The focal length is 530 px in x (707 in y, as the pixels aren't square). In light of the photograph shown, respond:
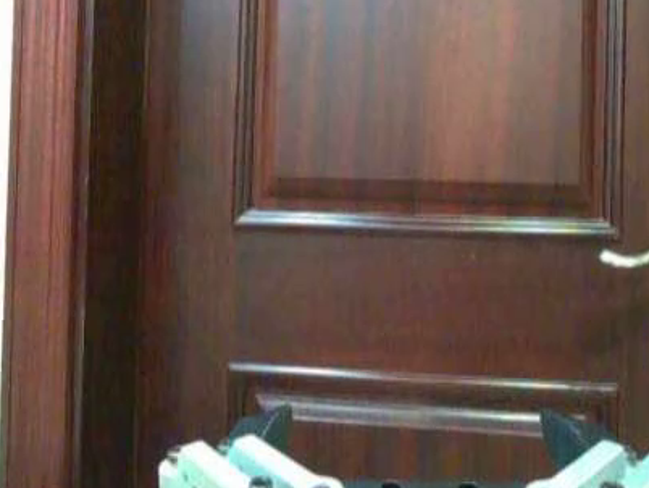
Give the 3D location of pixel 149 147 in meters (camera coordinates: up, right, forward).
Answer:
(0.087, -0.208, 0.668)

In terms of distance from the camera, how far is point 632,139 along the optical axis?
0.55 m

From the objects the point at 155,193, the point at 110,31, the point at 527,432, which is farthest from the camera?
the point at 155,193

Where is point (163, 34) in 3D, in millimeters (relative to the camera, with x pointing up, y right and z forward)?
(191, -192, 669)

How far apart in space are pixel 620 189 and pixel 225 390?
0.49m

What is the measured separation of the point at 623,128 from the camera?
549 mm

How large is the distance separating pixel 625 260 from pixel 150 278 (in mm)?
539

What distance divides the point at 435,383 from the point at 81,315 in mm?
380

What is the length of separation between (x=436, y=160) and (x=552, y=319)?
0.619ft

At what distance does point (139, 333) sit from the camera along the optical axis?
65.8 cm

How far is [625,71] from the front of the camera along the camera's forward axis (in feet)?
1.80

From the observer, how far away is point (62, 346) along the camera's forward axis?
1.853 ft

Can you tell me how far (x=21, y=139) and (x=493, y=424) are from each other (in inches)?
21.65

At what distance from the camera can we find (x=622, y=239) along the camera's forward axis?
0.55 m

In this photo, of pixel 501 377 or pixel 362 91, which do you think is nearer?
pixel 501 377

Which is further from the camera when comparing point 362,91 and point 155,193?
point 155,193

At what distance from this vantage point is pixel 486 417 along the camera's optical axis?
57.5cm

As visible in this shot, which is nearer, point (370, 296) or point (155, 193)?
point (370, 296)

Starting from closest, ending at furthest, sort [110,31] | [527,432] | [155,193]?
1. [527,432]
2. [110,31]
3. [155,193]

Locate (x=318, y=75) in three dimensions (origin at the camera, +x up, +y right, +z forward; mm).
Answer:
(151, -4, 630)

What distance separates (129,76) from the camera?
2.091 ft

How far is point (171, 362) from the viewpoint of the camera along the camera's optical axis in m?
0.66

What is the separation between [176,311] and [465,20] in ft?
1.41
